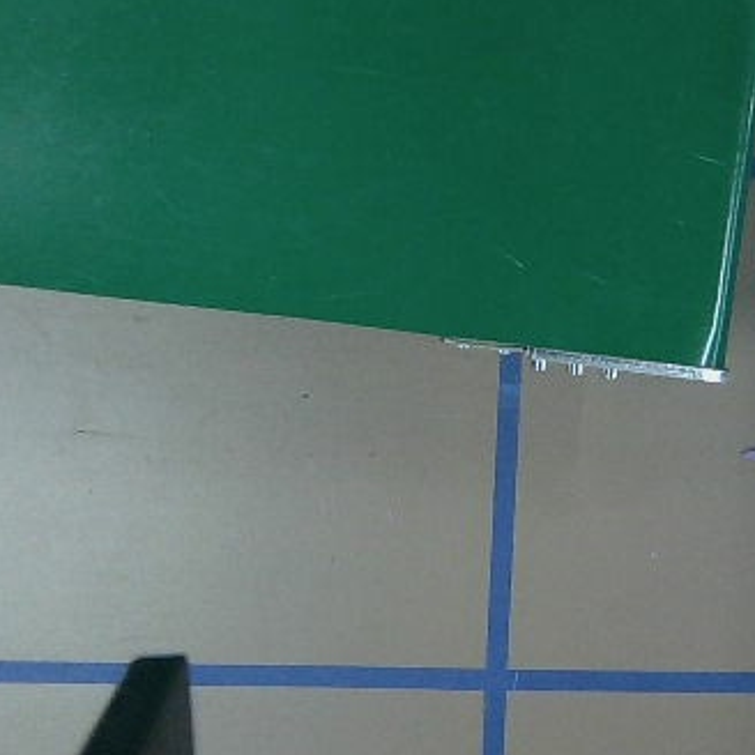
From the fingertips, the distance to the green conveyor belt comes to 29.0 centimeters.
